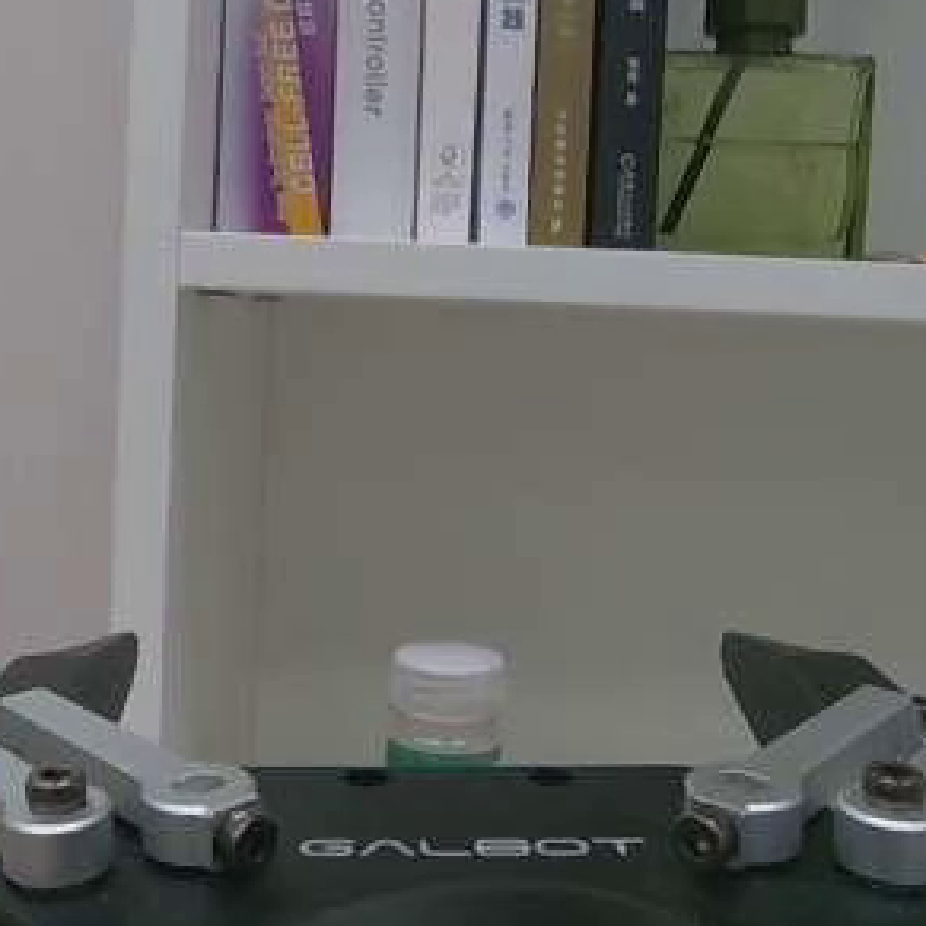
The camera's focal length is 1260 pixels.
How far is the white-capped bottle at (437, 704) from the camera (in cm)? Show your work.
Real span ~ 3.8 cm
Edges: (389, 704), (501, 704)
Apparent span = 501 - 389 = 112 px
Depth = focal length * real span / apparent span = 1260 * 3.8 / 112 = 42.8 cm
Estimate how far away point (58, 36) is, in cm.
64.9
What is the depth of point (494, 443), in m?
0.64
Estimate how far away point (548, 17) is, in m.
0.45
